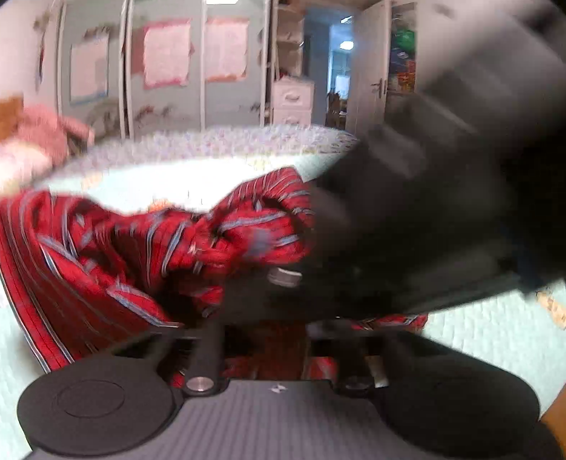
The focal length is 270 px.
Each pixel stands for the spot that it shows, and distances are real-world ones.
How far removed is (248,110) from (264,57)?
1.672 feet

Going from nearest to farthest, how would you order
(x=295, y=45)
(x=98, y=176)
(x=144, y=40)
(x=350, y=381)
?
(x=350, y=381) → (x=98, y=176) → (x=144, y=40) → (x=295, y=45)

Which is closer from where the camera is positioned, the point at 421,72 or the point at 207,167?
the point at 207,167

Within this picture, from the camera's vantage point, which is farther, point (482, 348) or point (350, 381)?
point (482, 348)

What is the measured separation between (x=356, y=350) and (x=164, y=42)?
8.082ft

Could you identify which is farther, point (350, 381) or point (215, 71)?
point (215, 71)

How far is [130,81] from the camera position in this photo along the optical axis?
5.694 ft

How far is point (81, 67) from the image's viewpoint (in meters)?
1.49

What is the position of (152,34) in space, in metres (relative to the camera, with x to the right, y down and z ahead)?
(-1.067, -1.641, 1.592)

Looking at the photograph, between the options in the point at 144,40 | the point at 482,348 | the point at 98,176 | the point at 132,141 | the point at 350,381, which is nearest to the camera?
the point at 350,381

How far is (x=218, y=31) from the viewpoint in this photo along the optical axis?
1.75m

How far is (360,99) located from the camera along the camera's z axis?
261.0cm

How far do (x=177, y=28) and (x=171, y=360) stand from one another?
8.108ft

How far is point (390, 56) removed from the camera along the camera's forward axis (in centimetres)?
209.8

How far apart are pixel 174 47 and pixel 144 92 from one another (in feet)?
1.50

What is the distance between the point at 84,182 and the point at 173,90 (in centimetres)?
162.0

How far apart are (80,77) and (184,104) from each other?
1.06 metres

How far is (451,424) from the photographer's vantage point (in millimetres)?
37

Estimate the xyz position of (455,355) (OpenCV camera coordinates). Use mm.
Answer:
(52, 37, 62)

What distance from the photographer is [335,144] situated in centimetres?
110.8

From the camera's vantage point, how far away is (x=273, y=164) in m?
0.80

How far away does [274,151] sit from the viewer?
0.95m

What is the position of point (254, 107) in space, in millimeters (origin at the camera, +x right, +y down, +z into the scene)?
(-242, -1080, 2178)
